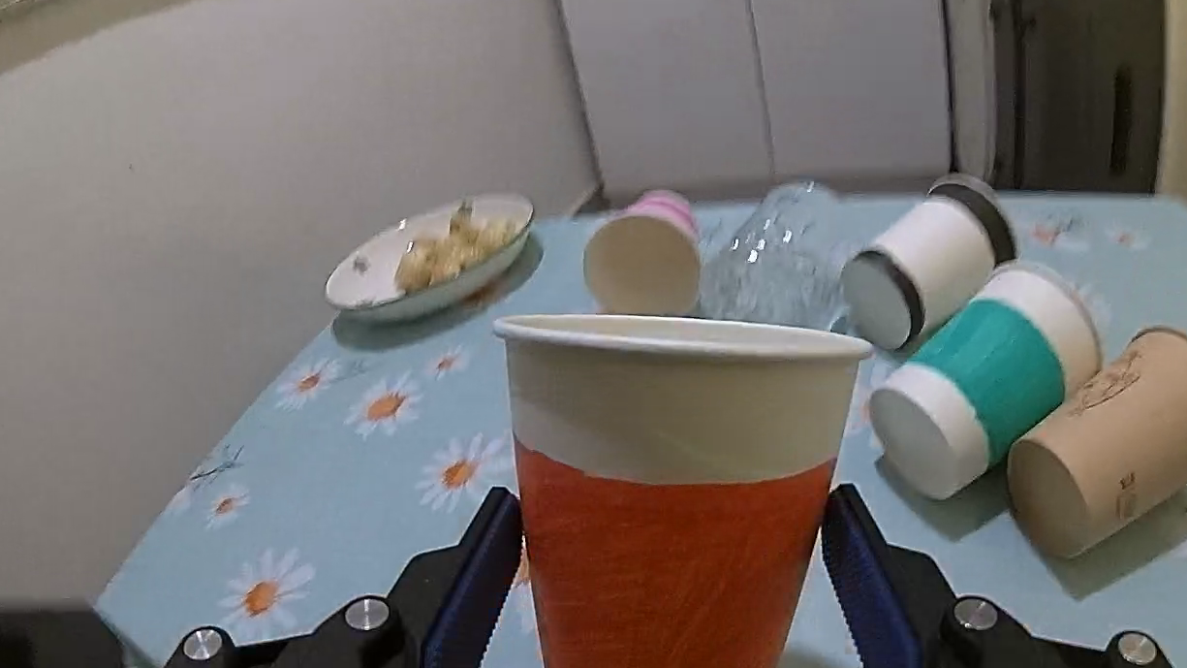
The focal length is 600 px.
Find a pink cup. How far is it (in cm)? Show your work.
Pixel: (641, 262)
Edges: (583, 253), (701, 253)
Apparent size = 701 - 583 = 118 px
Real size ≈ 7.2 cm
Distance from the camera = focal length × real size / apparent size = 600 × 7.2 / 118 = 36.6 cm
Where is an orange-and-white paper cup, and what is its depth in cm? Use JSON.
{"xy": [675, 553], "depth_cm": 9.5}
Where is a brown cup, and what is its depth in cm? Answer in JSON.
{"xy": [1121, 436], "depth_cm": 16.3}
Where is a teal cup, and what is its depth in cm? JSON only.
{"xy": [985, 378], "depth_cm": 20.2}
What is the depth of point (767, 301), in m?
0.318
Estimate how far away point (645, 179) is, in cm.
168.3
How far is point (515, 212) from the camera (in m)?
0.523
